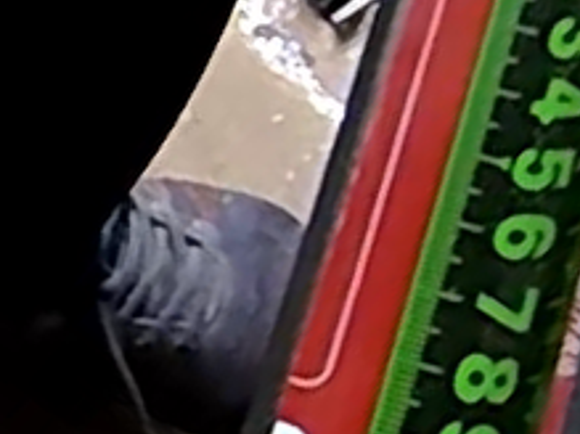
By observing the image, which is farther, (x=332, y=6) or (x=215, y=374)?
(x=332, y=6)

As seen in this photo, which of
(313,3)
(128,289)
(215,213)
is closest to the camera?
(128,289)

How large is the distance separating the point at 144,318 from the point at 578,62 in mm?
398

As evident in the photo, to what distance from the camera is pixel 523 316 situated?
19.2cm

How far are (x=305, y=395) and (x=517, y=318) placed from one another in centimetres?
2.8

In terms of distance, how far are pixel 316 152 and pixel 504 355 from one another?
1.703 ft

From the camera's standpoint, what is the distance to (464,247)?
0.198 meters

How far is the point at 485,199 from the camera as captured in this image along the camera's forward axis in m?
0.200

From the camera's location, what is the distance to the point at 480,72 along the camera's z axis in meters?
0.208

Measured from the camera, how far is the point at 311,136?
710 mm

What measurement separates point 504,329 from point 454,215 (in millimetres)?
18

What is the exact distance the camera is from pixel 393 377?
19.1 centimetres

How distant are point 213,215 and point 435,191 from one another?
1.450ft

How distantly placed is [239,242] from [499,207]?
1.443 feet

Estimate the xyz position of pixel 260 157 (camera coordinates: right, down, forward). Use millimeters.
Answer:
(-14, -28, 701)

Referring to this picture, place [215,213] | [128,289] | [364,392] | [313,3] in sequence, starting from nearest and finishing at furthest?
1. [364,392]
2. [128,289]
3. [215,213]
4. [313,3]

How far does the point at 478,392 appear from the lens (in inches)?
7.46

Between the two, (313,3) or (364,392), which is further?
(313,3)

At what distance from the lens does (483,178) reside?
0.201m

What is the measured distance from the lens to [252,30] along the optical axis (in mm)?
728

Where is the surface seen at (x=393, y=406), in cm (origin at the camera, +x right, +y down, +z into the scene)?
(1.3, 2.4, 18.9)

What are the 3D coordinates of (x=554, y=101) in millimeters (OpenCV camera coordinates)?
(35, -15, 204)

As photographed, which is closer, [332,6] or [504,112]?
[504,112]
